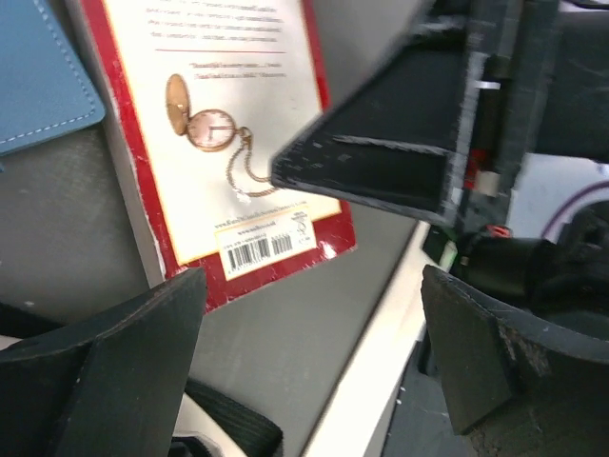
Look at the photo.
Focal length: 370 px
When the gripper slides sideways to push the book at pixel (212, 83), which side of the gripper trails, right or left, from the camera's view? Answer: right
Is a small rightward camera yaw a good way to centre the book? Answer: no
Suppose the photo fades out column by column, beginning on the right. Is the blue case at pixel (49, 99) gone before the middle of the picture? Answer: no
